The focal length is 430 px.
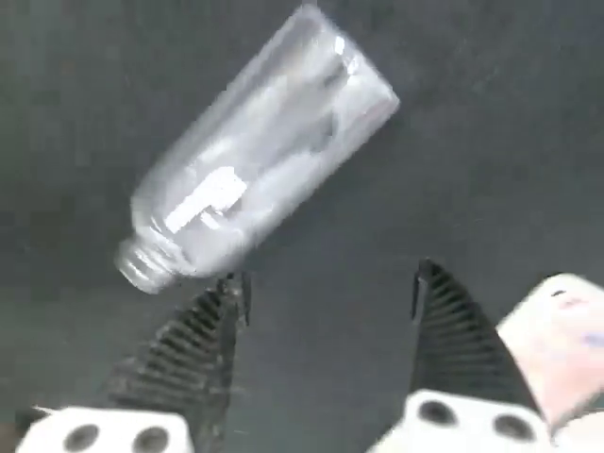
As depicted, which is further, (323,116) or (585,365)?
(585,365)

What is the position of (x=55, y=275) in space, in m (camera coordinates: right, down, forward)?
(-0.103, 0.023, 0.183)

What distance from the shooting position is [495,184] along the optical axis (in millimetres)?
178

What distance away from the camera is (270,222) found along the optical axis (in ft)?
0.563

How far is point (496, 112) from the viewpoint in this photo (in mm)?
165

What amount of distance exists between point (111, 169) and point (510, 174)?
0.521 feet

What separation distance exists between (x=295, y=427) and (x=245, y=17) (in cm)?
20.3

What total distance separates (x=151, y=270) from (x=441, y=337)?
0.126m

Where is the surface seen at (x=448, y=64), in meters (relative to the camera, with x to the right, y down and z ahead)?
(0.055, -0.057, 0.155)

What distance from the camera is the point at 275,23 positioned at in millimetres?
145

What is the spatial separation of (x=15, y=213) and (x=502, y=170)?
0.196 m

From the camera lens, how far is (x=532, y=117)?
0.167 metres

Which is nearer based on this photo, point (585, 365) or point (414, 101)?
point (414, 101)

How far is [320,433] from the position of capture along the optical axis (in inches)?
9.36

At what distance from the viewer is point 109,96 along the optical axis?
0.494ft

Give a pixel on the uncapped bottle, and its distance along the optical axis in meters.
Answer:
(260, 141), 0.155 meters

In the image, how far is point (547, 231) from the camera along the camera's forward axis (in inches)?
7.53

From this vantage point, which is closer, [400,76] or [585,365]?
[400,76]
